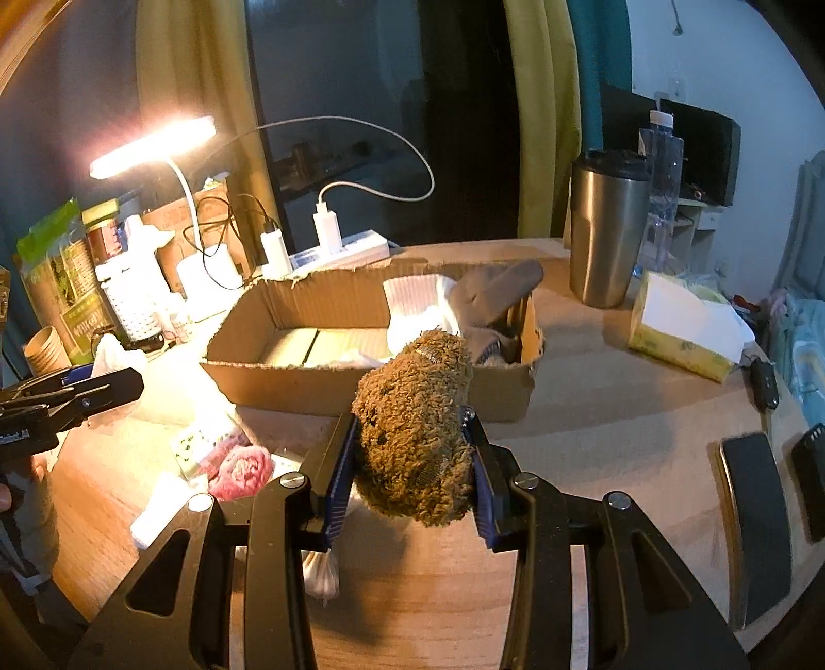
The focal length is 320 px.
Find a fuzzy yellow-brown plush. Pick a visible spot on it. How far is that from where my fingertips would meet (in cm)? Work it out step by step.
Where the fingertips would meet: pixel (410, 424), depth: about 12.9 cm
Fuzzy yellow-brown plush: pixel (413, 459), depth: about 8.8 cm
Ahead = object depth - fingertip depth = 8.8 - 12.9 = -4.1 cm
Right of the fingertips: about 0.1 cm
Down from the fingertips: about -0.1 cm
Straight-line distance = sqrt(ahead^2 + right^2 + down^2) = sqrt((-4.1)^2 + 0.1^2 + (-0.1)^2) = 4.1 cm
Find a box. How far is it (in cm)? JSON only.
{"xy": [259, 329], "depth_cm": 30.7}
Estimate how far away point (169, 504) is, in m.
0.175
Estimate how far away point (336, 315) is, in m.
0.320
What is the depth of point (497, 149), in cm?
79.6
